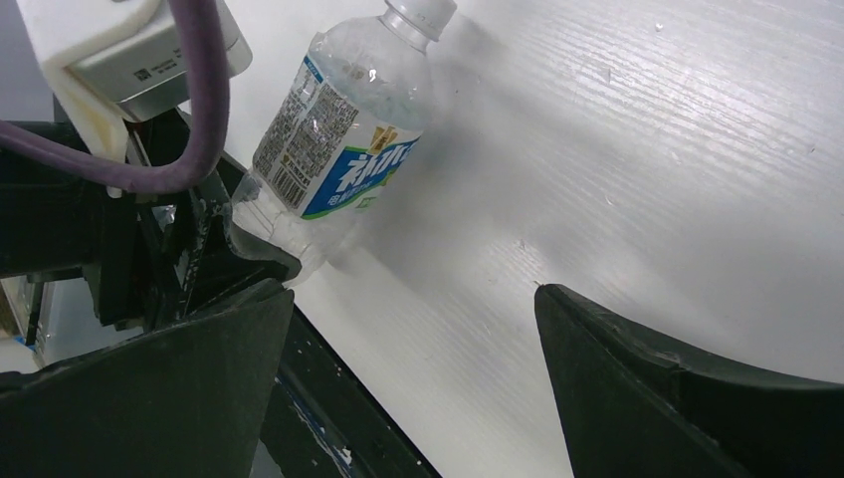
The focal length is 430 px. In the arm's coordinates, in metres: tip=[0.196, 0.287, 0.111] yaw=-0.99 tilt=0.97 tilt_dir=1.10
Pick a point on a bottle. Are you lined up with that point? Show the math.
Bottle: at (352, 117)
Spot straight below the gripper: (524, 260)
Offset right in the picture ≈ -0.060 m
Offset up in the picture ≈ 0.071 m
Picture right, in the arm's axes = (cos(yaw), sin(yaw)) = (cos(-0.99), sin(-0.99)) = (0.549, -0.836)
Picture up, in the arm's axes = (-sin(yaw), cos(yaw)) = (0.836, 0.549)
Move = offset right × picture right + offset up × picture up = -0.060 × (0.549, -0.836) + 0.071 × (0.836, 0.549) = (0.026, 0.089) m
New position = tip + move = (0.196, 0.287) + (0.026, 0.089) = (0.222, 0.376) m
Distance to move = √(0.026² + 0.089²) = 0.093 m
Lined up (within 0.02 m)? 0.093 ≥ 0.02, so no
